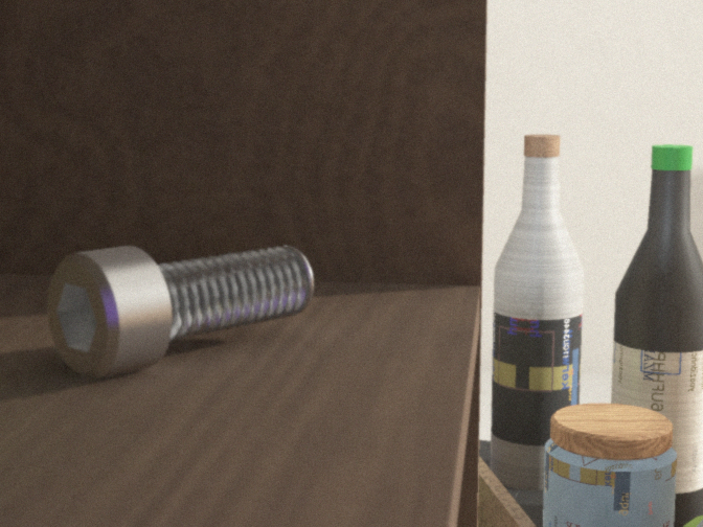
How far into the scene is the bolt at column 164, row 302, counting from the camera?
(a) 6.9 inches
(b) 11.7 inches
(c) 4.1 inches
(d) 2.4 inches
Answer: (b)
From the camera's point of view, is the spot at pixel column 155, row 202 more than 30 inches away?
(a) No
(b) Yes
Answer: (a)
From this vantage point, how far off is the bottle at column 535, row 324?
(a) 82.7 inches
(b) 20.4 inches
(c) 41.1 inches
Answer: (c)
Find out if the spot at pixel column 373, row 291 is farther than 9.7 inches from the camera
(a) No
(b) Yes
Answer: (b)
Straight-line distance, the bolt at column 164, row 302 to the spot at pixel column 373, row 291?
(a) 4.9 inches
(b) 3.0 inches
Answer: (a)
